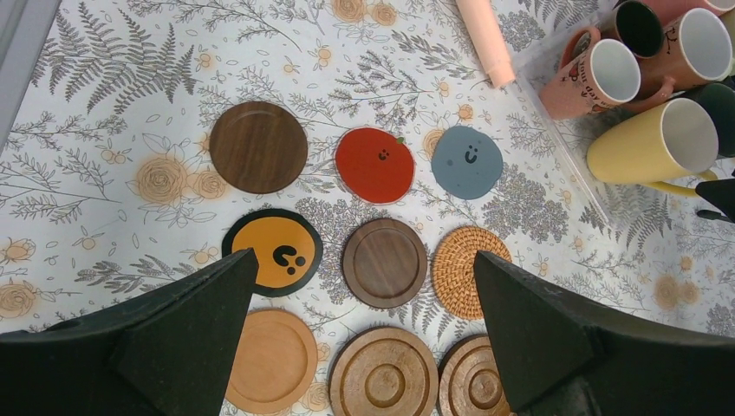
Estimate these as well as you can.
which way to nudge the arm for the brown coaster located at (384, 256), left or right right
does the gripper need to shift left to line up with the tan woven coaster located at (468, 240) No.
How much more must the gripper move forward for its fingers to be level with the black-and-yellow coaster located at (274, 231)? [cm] 12.9
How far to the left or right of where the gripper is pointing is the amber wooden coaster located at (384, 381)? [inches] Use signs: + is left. -0.7
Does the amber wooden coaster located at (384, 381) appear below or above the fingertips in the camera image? Below.
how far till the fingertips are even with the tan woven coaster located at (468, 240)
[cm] 15.5
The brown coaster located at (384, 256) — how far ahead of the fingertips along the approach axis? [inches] 4.9
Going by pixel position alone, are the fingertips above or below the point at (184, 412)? Above.
